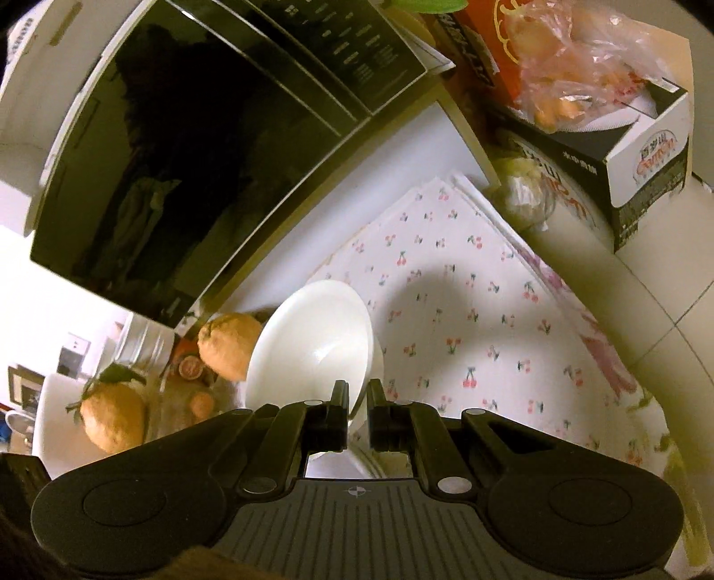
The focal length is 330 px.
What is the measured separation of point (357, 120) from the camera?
28.2cm

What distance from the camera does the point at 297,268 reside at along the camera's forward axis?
45.6cm

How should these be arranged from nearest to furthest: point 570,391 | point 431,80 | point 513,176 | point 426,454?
1. point 426,454
2. point 570,391
3. point 431,80
4. point 513,176

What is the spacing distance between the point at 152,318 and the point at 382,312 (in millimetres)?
298

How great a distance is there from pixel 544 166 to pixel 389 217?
337 millimetres

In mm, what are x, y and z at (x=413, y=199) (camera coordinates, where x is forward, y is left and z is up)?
(379, -65, 129)

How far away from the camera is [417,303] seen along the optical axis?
32.4cm

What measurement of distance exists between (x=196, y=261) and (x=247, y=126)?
167mm

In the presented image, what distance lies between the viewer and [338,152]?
0.361 m

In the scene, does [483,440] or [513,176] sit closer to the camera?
[483,440]

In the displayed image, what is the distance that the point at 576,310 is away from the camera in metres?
0.227

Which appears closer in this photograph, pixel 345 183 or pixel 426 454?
pixel 426 454

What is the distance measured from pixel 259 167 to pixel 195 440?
0.915 feet

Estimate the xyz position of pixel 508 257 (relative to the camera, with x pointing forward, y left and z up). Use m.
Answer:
(0.271, -0.133, 0.044)

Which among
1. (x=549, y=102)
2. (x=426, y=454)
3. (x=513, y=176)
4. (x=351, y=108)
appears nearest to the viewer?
(x=426, y=454)

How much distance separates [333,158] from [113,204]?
25.3 cm

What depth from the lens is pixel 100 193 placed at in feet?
0.793

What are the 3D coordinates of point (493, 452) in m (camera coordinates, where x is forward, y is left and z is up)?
(0.064, -0.030, -0.032)

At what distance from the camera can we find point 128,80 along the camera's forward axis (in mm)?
177

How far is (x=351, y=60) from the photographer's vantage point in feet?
0.778

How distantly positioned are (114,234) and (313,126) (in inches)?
9.30

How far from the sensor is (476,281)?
0.940 feet

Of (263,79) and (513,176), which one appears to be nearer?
(263,79)
